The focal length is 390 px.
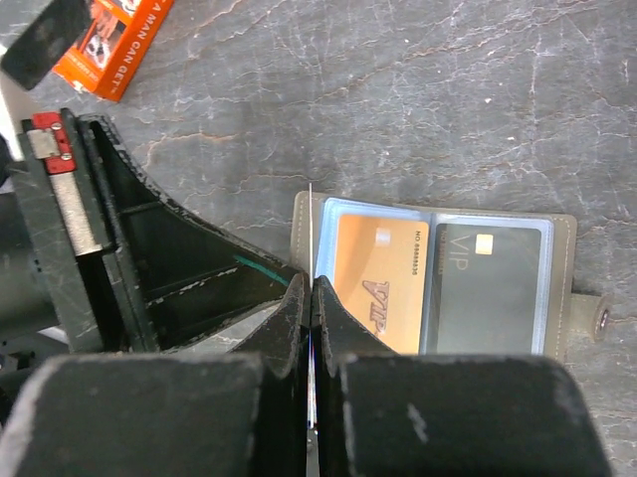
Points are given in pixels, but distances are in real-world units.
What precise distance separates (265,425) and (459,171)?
0.217 m

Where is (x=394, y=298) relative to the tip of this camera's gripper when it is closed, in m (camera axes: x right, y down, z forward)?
(0.047, 0.016, 0.075)

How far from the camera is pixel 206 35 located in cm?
29.4

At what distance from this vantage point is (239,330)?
0.921ft

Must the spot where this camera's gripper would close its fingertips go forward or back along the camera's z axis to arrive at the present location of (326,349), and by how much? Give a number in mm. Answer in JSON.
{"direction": "back", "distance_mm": 68}

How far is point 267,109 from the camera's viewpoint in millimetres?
274

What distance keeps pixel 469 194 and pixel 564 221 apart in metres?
0.051

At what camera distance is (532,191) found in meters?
0.214

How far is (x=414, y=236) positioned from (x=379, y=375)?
196 millimetres

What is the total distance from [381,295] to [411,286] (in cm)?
1.8

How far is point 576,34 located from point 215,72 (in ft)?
0.760

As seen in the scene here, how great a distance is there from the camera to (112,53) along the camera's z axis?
0.975ft

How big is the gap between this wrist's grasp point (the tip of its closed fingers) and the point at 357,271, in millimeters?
78

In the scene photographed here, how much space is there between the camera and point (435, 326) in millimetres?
226

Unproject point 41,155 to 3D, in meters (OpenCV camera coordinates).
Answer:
(-0.090, -0.028, 0.126)

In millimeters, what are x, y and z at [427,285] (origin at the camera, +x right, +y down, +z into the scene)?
(66, 27, 231)

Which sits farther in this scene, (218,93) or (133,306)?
(218,93)

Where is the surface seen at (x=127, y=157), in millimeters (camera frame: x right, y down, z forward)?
(-73, -32, 149)

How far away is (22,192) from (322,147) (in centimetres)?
17.3

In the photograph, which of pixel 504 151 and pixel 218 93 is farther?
pixel 218 93

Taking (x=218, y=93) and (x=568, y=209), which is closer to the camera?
(x=568, y=209)

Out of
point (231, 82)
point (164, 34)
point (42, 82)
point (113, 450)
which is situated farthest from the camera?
point (42, 82)

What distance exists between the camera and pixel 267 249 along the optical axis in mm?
272

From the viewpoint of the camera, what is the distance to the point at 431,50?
0.234m

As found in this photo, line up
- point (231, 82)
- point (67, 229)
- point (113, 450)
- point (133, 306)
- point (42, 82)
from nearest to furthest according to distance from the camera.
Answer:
1. point (113, 450)
2. point (67, 229)
3. point (133, 306)
4. point (231, 82)
5. point (42, 82)

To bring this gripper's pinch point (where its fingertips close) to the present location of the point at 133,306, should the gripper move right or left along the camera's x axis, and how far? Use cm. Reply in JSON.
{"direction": "left", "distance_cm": 7.0}

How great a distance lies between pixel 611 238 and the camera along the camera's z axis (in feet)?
0.658
